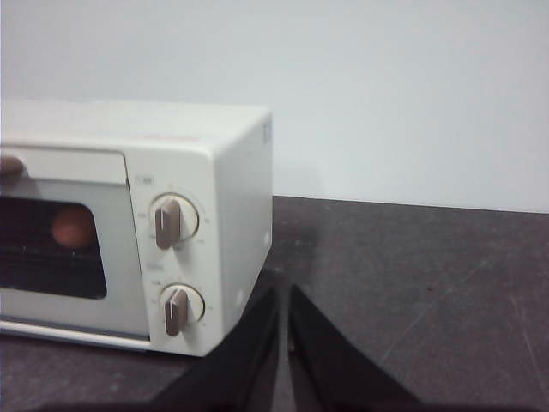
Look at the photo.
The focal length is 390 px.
The real-world distance between the surface at (107, 212) and the surface at (72, 308) is approximately 106 millimeters.
The camera's distance to the surface at (473, 395) comes out to 323 millimeters.
For the surface at (107, 212) versus the surface at (72, 308), closer to the camera is the surface at (107, 212).
Weighing the surface at (208, 310) against the surface at (289, 168) for camera distance, the nearer is the surface at (208, 310).
